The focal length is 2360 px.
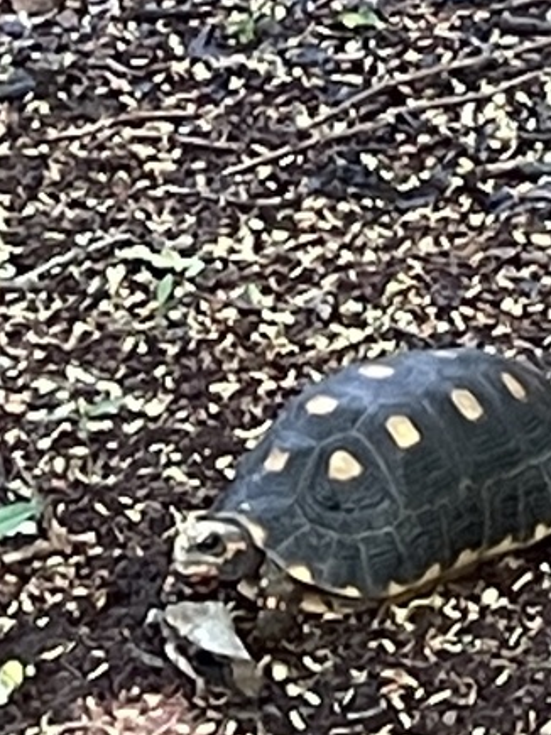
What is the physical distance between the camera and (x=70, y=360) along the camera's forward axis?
395 centimetres

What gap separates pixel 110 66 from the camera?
467 cm

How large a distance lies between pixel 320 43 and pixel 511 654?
69.0 inches

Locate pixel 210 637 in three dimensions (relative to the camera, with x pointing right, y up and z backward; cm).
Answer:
(-9, -38, -328)

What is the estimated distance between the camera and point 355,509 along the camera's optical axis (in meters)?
3.31

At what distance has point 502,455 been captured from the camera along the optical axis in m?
3.39

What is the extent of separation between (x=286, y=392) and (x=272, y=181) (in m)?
0.63

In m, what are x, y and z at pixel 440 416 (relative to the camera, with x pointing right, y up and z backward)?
(0.24, -0.07, -3.39)

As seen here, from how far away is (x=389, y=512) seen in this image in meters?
3.31

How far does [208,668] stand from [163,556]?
0.27m

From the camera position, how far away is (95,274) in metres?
4.14

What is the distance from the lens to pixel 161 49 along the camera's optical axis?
4715mm

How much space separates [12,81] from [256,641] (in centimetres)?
168

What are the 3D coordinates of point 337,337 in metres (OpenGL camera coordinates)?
(0.10, 0.05, -3.95)

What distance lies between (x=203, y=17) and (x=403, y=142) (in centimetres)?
61

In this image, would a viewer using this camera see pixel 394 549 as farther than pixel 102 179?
No

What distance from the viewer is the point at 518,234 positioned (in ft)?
13.7

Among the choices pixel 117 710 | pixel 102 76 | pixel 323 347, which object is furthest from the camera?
pixel 102 76

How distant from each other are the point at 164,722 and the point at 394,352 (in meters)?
0.85

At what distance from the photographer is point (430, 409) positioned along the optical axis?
340 centimetres

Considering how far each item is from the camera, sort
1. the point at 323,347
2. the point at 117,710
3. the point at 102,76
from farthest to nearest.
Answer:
the point at 102,76 > the point at 323,347 > the point at 117,710

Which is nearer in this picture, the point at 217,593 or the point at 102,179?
the point at 217,593

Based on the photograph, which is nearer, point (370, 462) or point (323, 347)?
point (370, 462)
